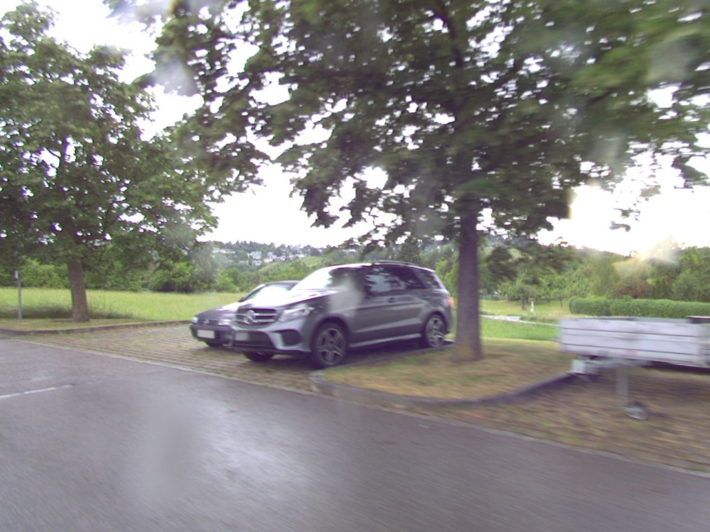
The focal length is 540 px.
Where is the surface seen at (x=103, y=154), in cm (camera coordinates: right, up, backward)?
(-885, 387, -1981)

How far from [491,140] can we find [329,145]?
6.97 ft

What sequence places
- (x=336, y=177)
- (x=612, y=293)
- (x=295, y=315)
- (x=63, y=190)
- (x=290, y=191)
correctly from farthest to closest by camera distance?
1. (x=612, y=293)
2. (x=63, y=190)
3. (x=290, y=191)
4. (x=336, y=177)
5. (x=295, y=315)

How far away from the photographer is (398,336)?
9727 millimetres

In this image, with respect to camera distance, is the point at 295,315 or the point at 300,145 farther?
the point at 295,315

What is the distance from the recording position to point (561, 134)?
6.10m

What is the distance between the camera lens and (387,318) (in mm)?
9458

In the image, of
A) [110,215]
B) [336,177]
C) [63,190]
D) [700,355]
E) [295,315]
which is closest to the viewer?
[700,355]

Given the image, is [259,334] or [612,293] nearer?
[259,334]

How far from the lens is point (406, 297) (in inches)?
389

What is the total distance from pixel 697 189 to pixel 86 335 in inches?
545

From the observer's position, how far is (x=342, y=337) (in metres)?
8.61

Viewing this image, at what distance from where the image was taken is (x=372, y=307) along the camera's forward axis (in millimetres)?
9233

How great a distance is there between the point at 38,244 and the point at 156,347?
359 inches

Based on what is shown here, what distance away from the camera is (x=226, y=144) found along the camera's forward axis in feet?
28.8

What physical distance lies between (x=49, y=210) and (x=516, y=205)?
14.5 m

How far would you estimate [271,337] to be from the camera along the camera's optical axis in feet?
26.8

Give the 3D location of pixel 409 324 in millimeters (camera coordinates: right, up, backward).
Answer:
(1021, -1047, -9875)

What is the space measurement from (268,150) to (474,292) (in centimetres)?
397

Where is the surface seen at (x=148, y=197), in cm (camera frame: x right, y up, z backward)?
(-609, 198, -1650)

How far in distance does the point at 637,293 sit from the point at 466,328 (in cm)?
4779

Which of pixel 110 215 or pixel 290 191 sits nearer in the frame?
pixel 290 191

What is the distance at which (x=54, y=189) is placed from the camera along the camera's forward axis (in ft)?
54.1
